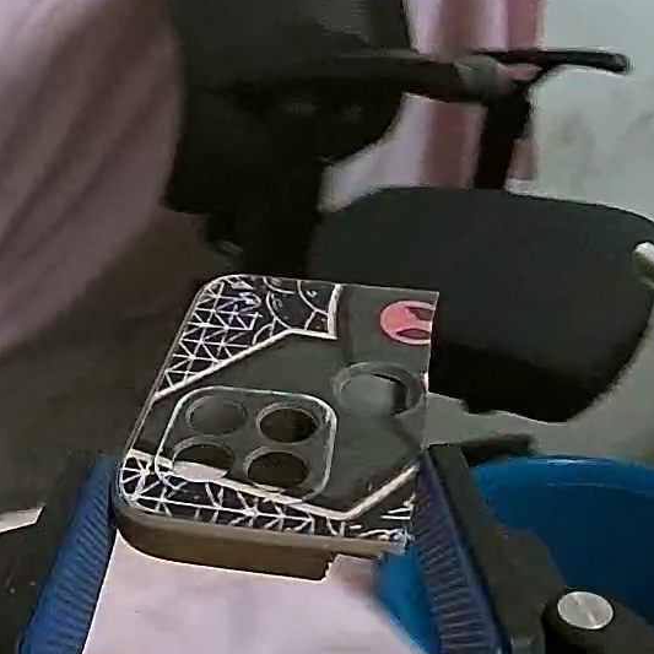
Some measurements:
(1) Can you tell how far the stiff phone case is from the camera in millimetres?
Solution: ~115 mm
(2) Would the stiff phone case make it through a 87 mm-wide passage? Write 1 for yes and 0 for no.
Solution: 1
